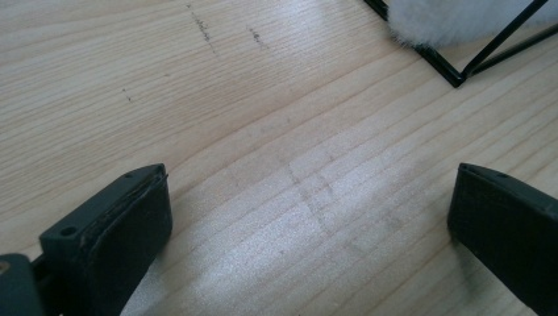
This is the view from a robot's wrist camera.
The distance between the camera and the spot at (101, 16) comes out to 142 millimeters.
The range from the camera to the spot at (512, 227) is 65 millimeters.
Looking through the camera, the rack seen at (453, 78) is about 120 millimeters away.
